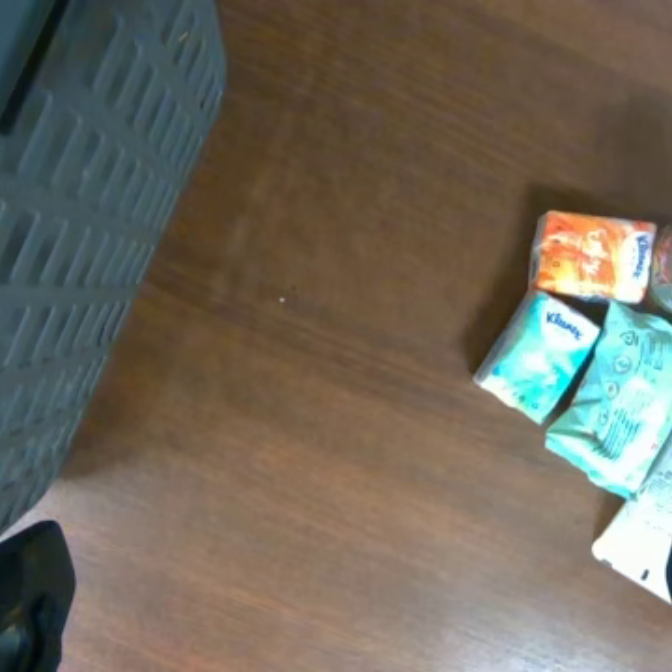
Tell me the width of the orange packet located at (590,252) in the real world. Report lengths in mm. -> 53 mm
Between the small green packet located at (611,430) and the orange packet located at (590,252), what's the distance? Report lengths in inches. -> The distance is about 4.5 in.
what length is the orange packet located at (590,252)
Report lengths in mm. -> Looks like 78 mm.
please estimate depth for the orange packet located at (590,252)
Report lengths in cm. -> Around 39.6 cm.
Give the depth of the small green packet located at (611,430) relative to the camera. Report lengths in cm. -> Close to 38.5 cm.
